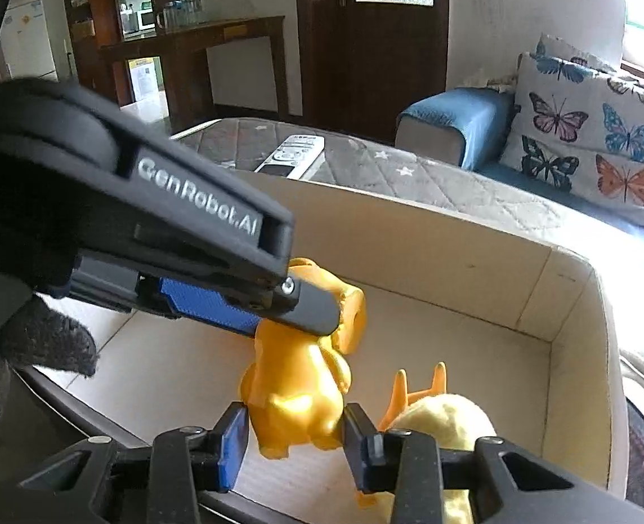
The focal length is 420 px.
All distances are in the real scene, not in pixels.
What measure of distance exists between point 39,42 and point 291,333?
14.390 feet

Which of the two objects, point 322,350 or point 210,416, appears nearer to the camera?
point 322,350

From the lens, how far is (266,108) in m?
2.506

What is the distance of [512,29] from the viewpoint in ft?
4.727

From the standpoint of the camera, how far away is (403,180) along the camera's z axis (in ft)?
1.455

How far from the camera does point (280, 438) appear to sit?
11.9 cm

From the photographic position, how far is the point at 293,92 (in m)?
2.351

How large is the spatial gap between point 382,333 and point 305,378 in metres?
0.132

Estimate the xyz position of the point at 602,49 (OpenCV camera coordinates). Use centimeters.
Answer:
(113.4, -89.1, 125.0)

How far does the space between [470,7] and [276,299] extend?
190.3 cm

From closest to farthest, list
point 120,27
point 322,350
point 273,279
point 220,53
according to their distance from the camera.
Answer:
1. point 273,279
2. point 322,350
3. point 220,53
4. point 120,27

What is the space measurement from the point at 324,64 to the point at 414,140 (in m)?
1.362

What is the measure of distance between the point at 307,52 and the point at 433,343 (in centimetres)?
226.0

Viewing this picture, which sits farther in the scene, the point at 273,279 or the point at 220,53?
the point at 220,53

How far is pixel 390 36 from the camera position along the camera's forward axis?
1.985 metres

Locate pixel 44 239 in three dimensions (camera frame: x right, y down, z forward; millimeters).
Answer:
(-71, -8, 91)

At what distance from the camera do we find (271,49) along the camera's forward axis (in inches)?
86.93

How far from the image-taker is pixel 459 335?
251 millimetres

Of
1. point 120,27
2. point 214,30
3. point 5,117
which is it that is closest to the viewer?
point 5,117

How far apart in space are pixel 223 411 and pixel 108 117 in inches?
6.80

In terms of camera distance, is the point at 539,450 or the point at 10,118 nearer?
the point at 10,118

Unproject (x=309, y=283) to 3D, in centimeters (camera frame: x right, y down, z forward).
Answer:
(-0.4, 0.7, 14.3)

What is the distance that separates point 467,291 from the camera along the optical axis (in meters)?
0.255
